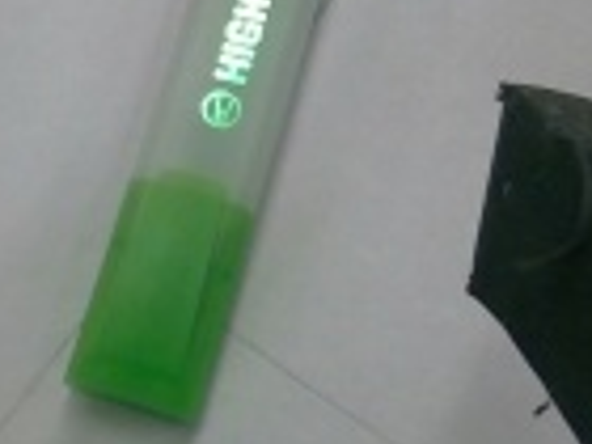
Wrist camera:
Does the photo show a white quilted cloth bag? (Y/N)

N

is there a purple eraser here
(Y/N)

N

